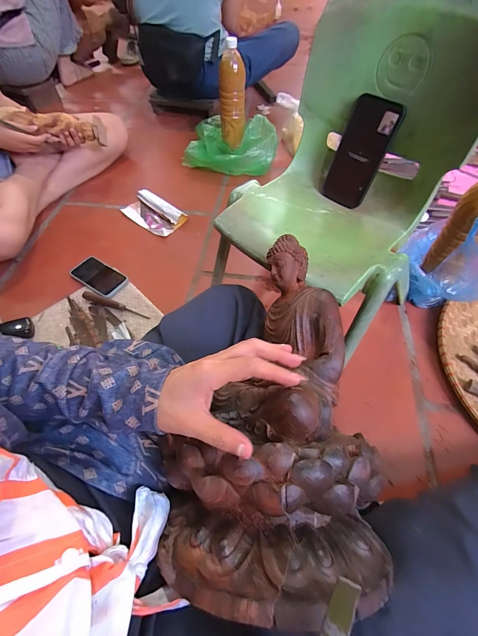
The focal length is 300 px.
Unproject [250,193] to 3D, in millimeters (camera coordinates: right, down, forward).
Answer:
(21, -225, 544)

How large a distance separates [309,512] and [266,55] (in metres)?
1.43

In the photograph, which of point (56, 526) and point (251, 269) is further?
point (251, 269)

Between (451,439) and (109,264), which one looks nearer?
(451,439)

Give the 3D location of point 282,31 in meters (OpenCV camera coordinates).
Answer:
(0.159, -1.040, 1.091)

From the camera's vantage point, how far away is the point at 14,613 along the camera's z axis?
0.19m

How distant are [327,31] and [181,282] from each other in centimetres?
55.6

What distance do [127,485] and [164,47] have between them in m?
1.28

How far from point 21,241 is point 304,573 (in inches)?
34.42

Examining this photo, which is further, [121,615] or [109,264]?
[109,264]

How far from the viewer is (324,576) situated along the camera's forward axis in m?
0.23

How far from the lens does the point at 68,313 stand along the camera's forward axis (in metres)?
0.73

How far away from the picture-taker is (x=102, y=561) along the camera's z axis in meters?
0.23

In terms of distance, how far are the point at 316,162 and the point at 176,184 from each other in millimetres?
561

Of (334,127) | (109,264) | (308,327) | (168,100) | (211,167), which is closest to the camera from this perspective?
(308,327)

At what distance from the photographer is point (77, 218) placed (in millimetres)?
925

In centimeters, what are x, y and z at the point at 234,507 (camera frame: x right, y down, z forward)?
(-0.4, 17.7, 28.1)

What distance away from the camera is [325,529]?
0.916 feet

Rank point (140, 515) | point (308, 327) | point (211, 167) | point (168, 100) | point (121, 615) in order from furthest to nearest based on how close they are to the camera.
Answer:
point (168, 100) > point (211, 167) > point (308, 327) > point (140, 515) > point (121, 615)

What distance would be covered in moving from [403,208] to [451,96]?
0.501 feet

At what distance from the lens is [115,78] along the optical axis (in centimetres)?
146.0

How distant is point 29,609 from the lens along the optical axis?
0.646 feet

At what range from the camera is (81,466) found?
1.011ft
